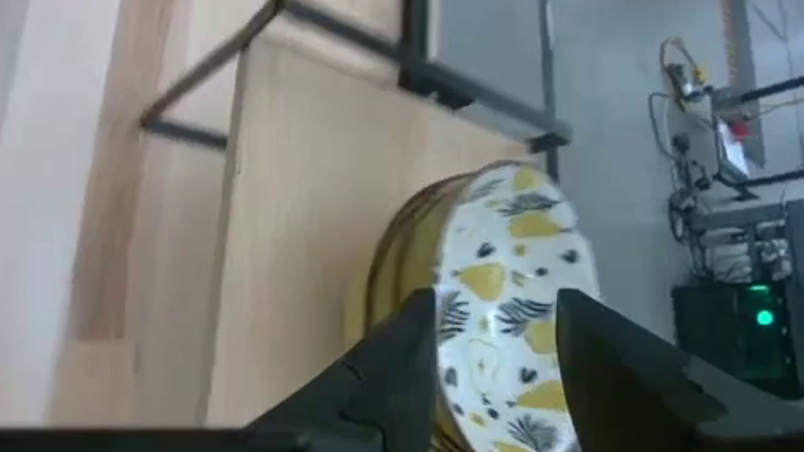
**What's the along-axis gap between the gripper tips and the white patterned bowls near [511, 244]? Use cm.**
14.1 centimetres

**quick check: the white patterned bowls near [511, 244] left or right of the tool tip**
right

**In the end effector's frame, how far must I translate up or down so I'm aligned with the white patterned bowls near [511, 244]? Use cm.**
down: 5.0 centimetres

